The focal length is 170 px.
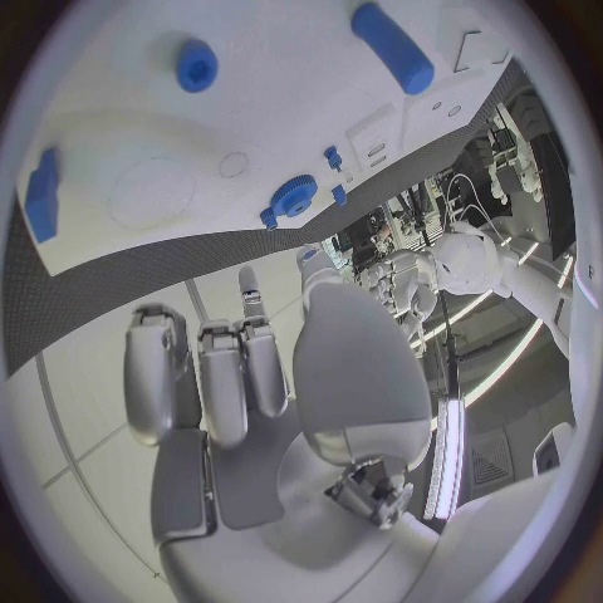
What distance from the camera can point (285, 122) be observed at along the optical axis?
94 mm

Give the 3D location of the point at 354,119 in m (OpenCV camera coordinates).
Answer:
(0.053, -0.131, 0.115)

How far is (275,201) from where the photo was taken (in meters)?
0.189

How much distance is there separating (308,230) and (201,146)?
39.6 centimetres

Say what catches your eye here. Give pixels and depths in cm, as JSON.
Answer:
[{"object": "gear", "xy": [297, 196], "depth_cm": 18.7}]

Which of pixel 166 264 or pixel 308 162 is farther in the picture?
pixel 166 264

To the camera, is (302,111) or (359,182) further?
(359,182)

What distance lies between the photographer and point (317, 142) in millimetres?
130

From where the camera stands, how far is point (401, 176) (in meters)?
0.337

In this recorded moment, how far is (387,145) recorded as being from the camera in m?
0.166

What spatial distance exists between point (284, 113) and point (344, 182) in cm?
19.3

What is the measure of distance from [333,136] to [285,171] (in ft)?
0.180

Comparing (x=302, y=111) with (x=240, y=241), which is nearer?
(x=302, y=111)

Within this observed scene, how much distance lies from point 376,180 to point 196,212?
0.338 meters

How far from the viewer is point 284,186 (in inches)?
6.86

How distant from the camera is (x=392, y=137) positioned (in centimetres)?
15.2

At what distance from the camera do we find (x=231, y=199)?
0.150 meters

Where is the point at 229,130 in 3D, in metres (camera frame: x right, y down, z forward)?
(-0.041, -0.083, 0.079)
